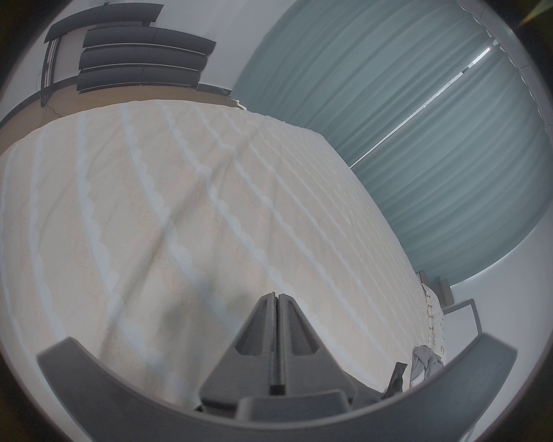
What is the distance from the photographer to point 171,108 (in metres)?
0.214

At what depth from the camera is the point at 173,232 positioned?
133 mm

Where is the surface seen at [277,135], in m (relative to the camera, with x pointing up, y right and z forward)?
(0.272, 0.006, 0.436)

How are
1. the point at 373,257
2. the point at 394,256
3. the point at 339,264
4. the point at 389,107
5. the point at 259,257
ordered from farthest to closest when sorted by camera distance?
the point at 389,107, the point at 394,256, the point at 373,257, the point at 339,264, the point at 259,257

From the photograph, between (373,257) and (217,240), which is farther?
(373,257)

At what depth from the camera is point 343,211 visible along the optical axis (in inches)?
16.73

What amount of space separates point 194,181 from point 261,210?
4.06 inches

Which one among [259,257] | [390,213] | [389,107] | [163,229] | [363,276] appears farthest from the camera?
[390,213]

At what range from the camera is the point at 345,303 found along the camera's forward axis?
23.0 centimetres

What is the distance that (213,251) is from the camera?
0.151m

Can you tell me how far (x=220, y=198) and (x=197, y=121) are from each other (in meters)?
0.189

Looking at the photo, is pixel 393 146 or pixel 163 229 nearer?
pixel 163 229

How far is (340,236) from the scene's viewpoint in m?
0.334

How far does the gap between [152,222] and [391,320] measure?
563mm

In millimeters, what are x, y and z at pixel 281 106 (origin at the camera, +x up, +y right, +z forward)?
(1127, 57, 1253)

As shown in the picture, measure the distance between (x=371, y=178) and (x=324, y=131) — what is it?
0.569 meters

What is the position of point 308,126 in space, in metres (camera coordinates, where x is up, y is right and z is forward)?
(0.862, 0.299, 1.206)

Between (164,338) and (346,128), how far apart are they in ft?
4.777

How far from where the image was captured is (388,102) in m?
0.774

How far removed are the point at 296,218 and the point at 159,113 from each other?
0.319 meters

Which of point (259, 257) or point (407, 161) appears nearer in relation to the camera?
point (259, 257)

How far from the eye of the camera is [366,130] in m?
0.968

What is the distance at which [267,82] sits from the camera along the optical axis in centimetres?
120.7
